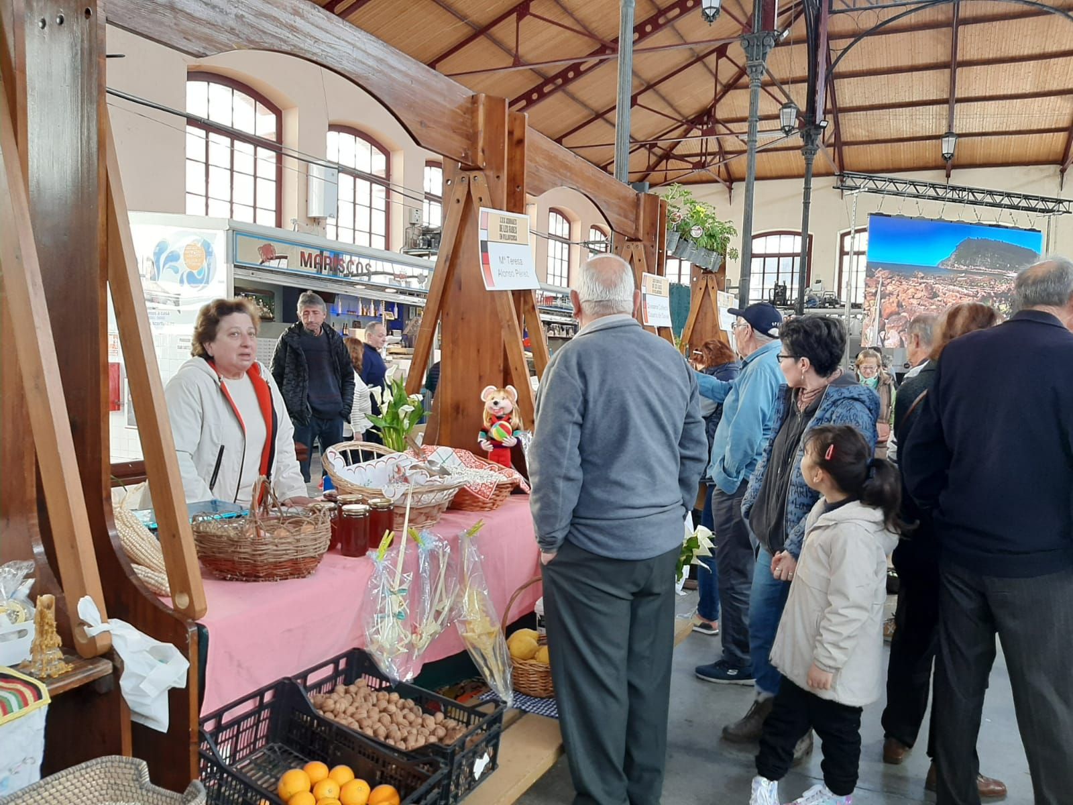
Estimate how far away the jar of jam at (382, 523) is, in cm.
241.4
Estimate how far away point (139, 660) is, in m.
1.597
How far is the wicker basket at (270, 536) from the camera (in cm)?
202.0
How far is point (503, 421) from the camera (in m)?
3.348
